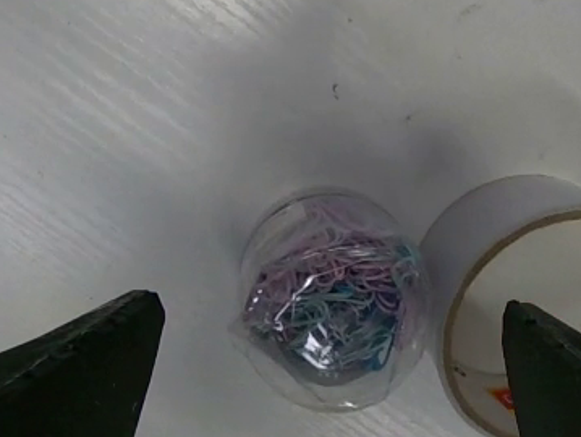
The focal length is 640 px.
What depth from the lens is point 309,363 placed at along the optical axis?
197 mm

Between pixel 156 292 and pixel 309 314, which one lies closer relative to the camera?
pixel 309 314

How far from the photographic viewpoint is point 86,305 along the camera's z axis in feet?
0.76

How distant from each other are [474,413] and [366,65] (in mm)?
120

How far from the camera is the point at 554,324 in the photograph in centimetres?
11.8

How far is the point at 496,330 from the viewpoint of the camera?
0.24 m

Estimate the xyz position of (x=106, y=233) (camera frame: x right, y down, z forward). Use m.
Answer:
(-0.063, 0.005, 0.225)

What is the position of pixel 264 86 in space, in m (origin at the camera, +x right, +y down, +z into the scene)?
(-0.008, -0.043, 0.213)

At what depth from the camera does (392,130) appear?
21.7 centimetres

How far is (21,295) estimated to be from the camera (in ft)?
0.75

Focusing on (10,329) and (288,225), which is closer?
(288,225)

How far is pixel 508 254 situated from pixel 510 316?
0.10 m

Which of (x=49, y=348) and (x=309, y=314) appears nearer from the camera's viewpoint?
(x=49, y=348)

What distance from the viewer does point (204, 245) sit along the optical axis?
0.23 meters

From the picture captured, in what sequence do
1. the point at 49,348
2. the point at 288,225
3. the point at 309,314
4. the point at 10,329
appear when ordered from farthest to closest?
the point at 10,329, the point at 288,225, the point at 309,314, the point at 49,348

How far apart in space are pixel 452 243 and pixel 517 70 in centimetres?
6.5

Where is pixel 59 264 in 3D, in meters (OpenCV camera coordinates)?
(-0.079, 0.016, 0.227)

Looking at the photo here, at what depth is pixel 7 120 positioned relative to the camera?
0.704 ft

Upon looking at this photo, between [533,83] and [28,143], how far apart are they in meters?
0.17

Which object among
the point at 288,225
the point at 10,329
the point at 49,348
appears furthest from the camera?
the point at 10,329

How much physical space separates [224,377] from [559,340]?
0.15 metres

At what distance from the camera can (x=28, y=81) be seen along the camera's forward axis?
212mm

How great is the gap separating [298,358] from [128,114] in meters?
0.10
